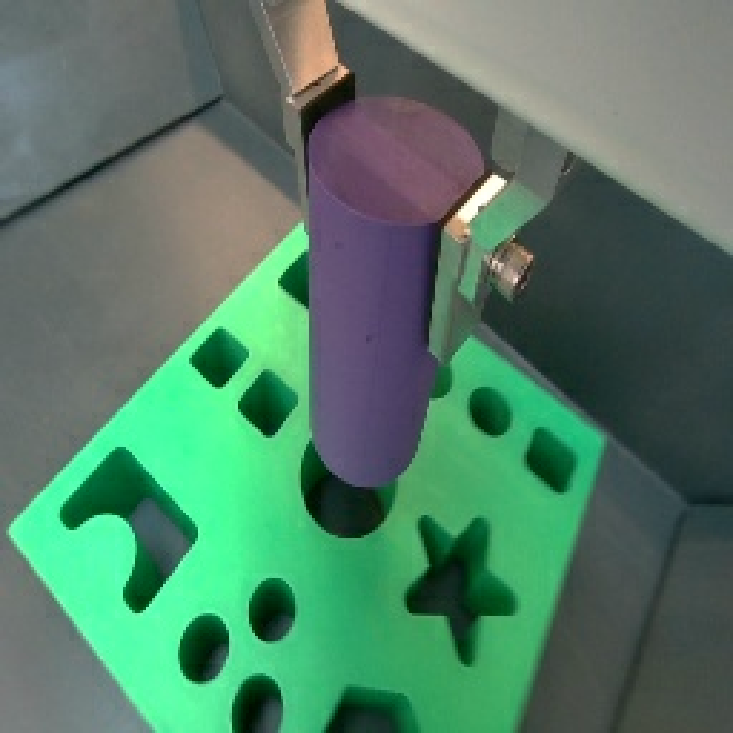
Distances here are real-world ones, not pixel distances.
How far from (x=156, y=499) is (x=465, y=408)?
193 mm

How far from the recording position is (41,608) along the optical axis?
24.7 centimetres

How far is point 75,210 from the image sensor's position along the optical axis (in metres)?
0.393

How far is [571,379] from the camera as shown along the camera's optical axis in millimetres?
337

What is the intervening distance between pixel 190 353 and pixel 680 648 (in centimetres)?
31.1

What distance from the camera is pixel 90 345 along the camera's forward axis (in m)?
0.329

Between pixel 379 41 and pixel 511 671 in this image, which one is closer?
pixel 511 671

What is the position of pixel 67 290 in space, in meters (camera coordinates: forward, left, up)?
(0.351, 0.231, 0.045)

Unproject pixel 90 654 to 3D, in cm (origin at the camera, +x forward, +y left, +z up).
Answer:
(23.9, 14.5, -11.7)

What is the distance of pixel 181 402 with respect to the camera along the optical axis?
25.6 centimetres

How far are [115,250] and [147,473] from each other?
201mm

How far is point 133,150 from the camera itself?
43.9cm

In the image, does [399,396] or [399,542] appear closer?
[399,396]

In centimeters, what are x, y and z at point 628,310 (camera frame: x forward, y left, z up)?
(29.3, -17.8, 2.8)

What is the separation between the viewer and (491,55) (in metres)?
0.076

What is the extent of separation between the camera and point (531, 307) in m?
0.338

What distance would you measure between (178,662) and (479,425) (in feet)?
0.671

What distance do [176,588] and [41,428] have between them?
0.160 m

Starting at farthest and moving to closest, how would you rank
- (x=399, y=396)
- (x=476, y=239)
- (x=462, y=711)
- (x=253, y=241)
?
(x=253, y=241) > (x=462, y=711) > (x=399, y=396) > (x=476, y=239)

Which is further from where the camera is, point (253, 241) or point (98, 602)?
point (253, 241)

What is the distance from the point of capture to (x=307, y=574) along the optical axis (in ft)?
0.717

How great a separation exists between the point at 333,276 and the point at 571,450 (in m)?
0.198

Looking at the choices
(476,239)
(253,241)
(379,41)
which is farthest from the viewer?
(253,241)
